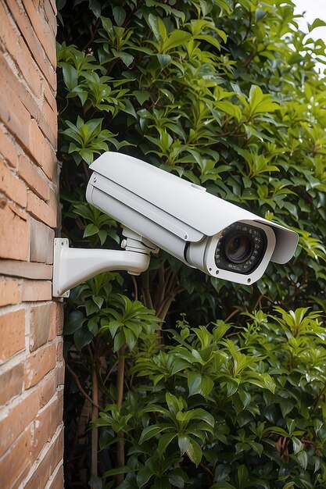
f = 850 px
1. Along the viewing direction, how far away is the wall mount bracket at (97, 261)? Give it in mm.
1296 mm.
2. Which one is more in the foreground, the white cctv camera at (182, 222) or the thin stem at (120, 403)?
The white cctv camera.
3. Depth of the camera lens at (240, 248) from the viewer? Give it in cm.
124.5 cm.
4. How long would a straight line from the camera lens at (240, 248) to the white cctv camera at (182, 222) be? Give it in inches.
4.2 in.
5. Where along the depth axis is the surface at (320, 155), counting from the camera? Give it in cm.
181.3 cm.
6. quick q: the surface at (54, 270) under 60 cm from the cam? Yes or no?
No.
